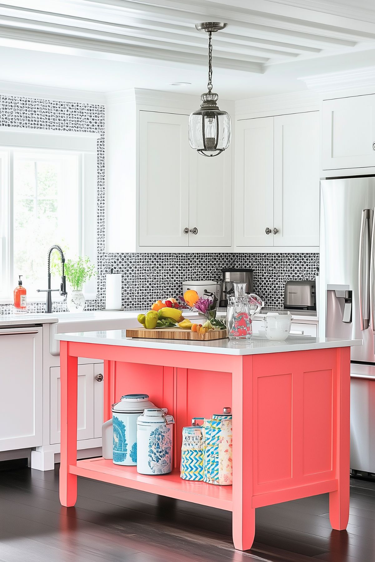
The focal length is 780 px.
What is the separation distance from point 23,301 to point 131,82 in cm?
169

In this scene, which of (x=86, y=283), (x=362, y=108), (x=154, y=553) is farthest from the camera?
(x=86, y=283)

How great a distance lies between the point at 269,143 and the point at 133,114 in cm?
105

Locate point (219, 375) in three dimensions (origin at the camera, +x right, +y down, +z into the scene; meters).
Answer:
(0.16, 0.46, 3.81)

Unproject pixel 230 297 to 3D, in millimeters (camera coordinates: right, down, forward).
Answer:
(202, 78, 3635)

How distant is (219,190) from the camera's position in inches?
240

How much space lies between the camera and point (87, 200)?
590 centimetres

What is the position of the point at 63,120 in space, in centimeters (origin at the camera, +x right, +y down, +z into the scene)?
(-90, -117, 572)

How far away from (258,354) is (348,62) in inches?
93.6

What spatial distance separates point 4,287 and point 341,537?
9.93 ft

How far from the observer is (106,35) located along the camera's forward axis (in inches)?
169

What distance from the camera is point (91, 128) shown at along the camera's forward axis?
585 centimetres

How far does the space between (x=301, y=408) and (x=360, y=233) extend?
1.71 metres

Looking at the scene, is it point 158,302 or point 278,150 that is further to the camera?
point 278,150

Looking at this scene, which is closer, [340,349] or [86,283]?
[340,349]

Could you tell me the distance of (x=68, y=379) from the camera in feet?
13.5

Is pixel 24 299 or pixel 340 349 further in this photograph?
pixel 24 299

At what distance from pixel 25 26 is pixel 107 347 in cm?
174

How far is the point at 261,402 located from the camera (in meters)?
3.34

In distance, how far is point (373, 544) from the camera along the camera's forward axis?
3.45 metres

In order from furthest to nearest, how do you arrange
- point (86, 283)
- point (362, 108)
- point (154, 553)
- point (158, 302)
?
point (86, 283) > point (362, 108) > point (158, 302) > point (154, 553)

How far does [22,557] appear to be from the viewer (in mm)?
3283

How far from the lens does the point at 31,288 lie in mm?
5688
